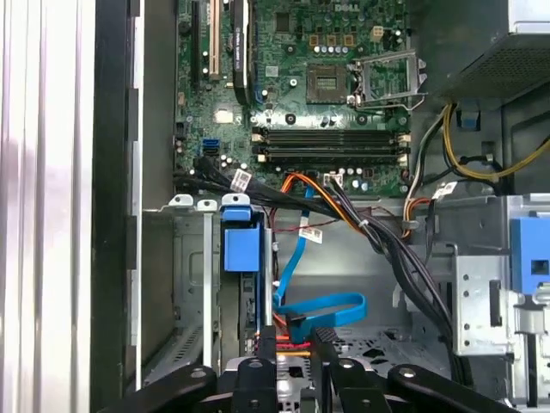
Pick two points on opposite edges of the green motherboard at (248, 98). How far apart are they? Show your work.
Actual size ≈ 21.2 cm
Opposite edges: (176, 98), (379, 98)
Apparent size = 379 - 176 = 203 px
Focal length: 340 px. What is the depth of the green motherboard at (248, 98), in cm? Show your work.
Depth = focal length * actual size / apparent size = 340 * 21.2 / 203 = 35.5 cm
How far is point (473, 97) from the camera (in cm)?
32.9
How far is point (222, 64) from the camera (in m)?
0.357
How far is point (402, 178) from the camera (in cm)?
35.1
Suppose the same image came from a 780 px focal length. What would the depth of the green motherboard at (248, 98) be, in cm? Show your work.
Depth = focal length * actual size / apparent size = 780 * 21.2 / 203 = 81.5 cm
